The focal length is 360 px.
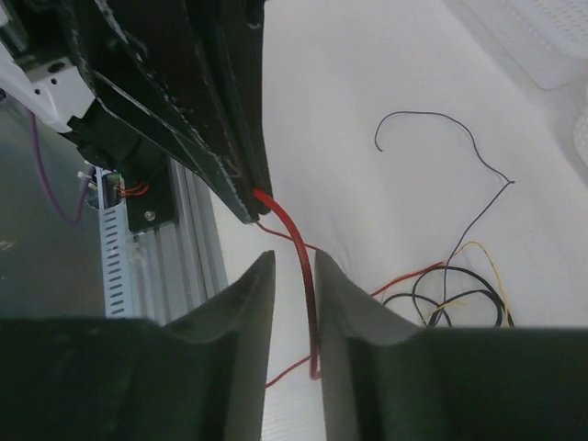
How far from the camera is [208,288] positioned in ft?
1.467

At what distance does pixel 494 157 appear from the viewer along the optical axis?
44.3 centimetres

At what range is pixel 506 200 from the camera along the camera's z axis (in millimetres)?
422

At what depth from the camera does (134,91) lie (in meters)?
0.128

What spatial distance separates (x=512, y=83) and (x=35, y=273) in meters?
0.703

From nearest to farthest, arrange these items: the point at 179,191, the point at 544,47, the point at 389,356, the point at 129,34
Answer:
the point at 389,356 < the point at 129,34 < the point at 544,47 < the point at 179,191

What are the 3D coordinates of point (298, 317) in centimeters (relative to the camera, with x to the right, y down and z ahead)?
(0.4, 10.7, 41.6)

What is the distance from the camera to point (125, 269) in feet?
1.552

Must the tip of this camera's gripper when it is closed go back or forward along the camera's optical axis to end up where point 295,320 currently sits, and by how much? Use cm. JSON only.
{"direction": "forward", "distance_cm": 26.6}

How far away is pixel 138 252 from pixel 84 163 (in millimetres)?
187

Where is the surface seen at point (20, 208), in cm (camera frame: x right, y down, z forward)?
(-41.7, -2.6, 53.9)

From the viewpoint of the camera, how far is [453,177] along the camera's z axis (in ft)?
1.452

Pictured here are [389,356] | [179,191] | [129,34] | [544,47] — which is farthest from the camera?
[179,191]

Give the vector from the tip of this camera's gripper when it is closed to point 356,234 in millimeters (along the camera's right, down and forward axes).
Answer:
(76, -6, 289)

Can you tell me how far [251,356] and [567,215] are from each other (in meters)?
0.454

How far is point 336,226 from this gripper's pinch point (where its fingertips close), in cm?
30.2

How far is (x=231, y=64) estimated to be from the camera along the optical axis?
0.111m

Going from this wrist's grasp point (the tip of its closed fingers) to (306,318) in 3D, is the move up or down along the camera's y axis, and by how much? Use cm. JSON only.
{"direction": "down", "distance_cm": 9.0}

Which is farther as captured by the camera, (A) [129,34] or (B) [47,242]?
(B) [47,242]

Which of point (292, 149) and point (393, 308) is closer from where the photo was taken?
point (393, 308)

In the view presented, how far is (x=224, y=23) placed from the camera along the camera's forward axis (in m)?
0.103

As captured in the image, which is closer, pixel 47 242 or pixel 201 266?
pixel 201 266

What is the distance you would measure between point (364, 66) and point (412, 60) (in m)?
0.068

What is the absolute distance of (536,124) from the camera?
17.65 inches

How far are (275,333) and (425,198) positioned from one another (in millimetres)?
243

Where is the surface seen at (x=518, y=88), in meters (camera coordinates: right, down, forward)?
(0.296, -0.181, 0.469)

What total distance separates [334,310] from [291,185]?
394mm
